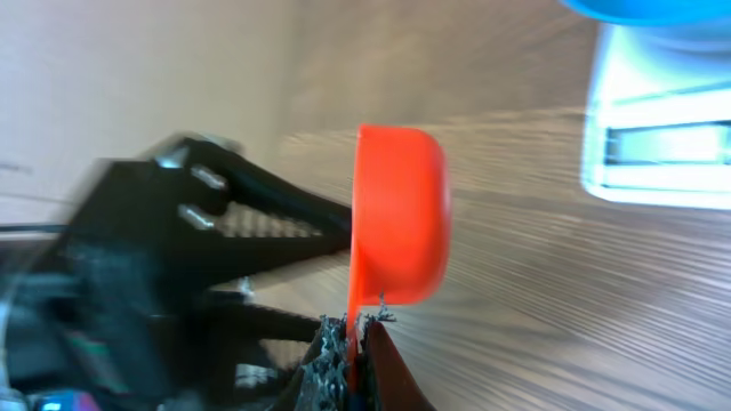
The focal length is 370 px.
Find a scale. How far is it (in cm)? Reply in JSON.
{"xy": [658, 113], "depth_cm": 21.3}
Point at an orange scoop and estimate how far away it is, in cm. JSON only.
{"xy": [400, 247], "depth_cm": 9.3}
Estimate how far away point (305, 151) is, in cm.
71.8
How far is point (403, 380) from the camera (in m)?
0.063
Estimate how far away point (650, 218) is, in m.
0.226
